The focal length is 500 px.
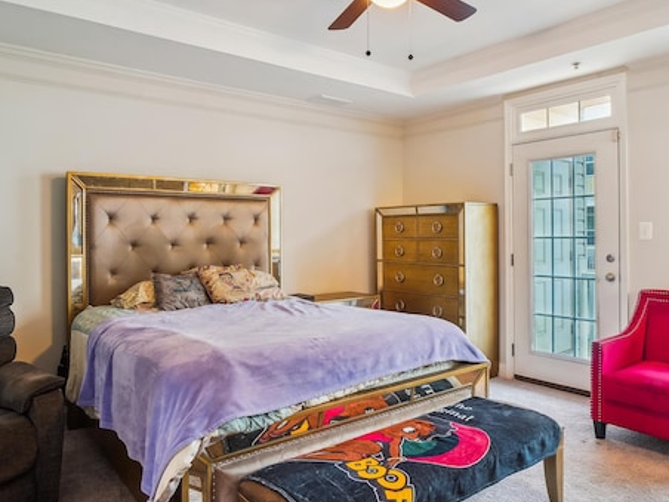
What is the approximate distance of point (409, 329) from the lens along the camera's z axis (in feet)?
8.69

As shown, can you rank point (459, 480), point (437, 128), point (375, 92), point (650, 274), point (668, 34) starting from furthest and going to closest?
point (437, 128), point (375, 92), point (650, 274), point (668, 34), point (459, 480)

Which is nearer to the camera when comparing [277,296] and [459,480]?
[459,480]

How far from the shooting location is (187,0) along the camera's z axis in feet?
9.99

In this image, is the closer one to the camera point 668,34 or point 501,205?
point 668,34

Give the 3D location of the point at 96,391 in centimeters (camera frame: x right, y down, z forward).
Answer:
(-119, 70, 258)

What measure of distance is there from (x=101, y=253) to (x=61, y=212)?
0.39 metres

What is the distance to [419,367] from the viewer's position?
8.50 ft

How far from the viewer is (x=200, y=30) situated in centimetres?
326

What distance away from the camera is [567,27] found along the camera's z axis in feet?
10.9

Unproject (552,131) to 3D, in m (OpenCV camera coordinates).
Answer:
(1.85, -1.01, 4.10)

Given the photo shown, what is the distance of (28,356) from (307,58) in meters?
2.82

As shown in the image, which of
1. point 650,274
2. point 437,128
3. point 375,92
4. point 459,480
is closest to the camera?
point 459,480

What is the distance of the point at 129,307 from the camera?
3.31 metres

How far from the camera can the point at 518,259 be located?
14.5 ft

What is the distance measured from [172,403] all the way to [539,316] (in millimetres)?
3377

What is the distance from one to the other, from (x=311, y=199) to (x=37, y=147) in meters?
2.24

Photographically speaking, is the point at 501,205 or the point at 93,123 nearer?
the point at 93,123

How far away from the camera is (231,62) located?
11.7 ft

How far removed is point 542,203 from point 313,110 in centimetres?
227

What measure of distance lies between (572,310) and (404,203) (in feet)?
6.93

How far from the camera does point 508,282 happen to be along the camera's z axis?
447cm

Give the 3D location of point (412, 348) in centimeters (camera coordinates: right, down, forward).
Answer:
(40, 50, 257)
